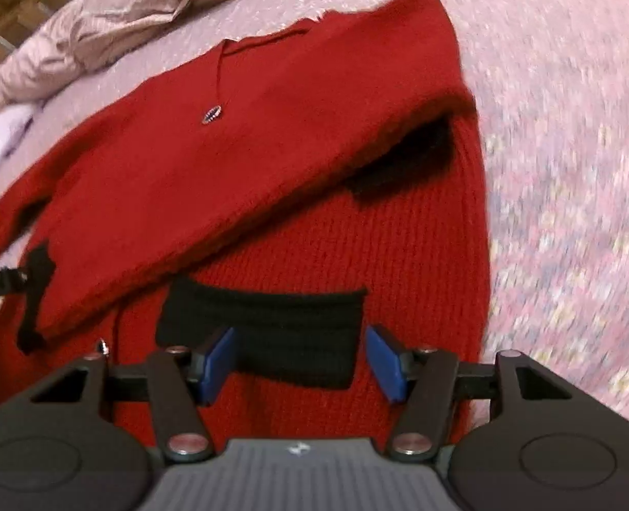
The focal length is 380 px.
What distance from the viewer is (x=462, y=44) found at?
0.254m

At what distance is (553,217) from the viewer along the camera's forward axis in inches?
6.28

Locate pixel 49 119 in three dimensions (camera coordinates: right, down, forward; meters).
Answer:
(-0.590, -0.299, 0.664)

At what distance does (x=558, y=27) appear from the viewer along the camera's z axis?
22.5 centimetres

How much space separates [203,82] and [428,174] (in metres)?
0.289

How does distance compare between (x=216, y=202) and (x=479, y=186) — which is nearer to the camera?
(x=479, y=186)

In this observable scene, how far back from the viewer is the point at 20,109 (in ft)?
2.533

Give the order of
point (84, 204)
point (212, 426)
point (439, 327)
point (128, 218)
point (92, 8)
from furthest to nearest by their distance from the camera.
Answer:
point (92, 8), point (84, 204), point (128, 218), point (212, 426), point (439, 327)

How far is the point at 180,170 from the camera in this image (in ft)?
0.923

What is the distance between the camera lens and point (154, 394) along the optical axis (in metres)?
0.072

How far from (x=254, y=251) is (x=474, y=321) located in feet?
0.401

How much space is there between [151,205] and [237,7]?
432 millimetres

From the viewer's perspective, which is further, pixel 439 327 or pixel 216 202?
pixel 216 202

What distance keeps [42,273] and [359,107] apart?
0.293 m

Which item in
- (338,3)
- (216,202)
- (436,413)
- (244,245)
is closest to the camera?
(436,413)

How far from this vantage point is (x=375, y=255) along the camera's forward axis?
17.9 cm

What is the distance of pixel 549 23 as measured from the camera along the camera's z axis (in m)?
0.231

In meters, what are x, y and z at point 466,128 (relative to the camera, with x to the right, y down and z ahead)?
(0.082, -0.067, 0.185)

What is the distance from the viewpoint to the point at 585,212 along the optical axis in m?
0.153

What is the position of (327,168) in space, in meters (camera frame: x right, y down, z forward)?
(0.007, -0.046, 0.200)

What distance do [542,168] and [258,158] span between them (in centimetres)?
17.2

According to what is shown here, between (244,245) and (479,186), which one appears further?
(244,245)

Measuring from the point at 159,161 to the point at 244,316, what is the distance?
0.620 ft
